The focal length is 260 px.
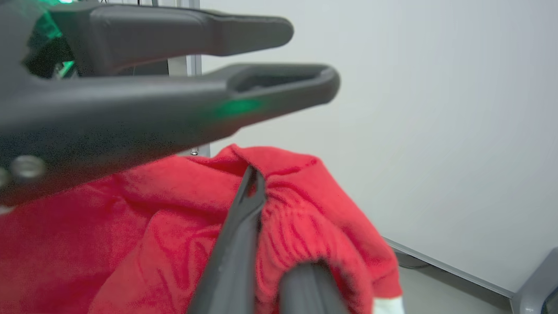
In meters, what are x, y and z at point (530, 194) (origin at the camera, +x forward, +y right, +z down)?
(0.488, 0.482, 0.071)

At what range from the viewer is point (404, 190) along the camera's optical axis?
0.61 metres

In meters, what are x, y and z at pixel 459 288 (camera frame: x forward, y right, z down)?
(0.665, 0.466, 0.340)

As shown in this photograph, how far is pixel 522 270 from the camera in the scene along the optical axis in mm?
547

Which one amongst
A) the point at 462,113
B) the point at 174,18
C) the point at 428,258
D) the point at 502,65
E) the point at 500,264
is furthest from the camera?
the point at 428,258

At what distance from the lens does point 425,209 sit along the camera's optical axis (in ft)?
1.98

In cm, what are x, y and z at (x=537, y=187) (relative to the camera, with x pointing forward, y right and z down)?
(47.7, 48.5, 5.7)

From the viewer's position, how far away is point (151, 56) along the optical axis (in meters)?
0.08

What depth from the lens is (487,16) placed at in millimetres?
418

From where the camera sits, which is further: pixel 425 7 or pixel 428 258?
pixel 428 258

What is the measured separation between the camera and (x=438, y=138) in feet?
1.75

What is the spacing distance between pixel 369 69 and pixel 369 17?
10.1cm

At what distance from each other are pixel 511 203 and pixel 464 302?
29.1 centimetres

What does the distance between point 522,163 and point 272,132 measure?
0.55 m

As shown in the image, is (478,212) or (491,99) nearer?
(491,99)

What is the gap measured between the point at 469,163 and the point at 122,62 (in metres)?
0.62

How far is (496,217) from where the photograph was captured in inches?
21.03

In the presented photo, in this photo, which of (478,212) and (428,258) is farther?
(428,258)

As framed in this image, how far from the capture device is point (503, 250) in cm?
55.2

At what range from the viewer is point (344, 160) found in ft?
2.16

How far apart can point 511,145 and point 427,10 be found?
29.3cm

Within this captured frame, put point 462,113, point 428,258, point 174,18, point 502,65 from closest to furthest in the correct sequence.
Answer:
point 174,18 → point 502,65 → point 462,113 → point 428,258

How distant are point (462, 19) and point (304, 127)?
0.39 metres
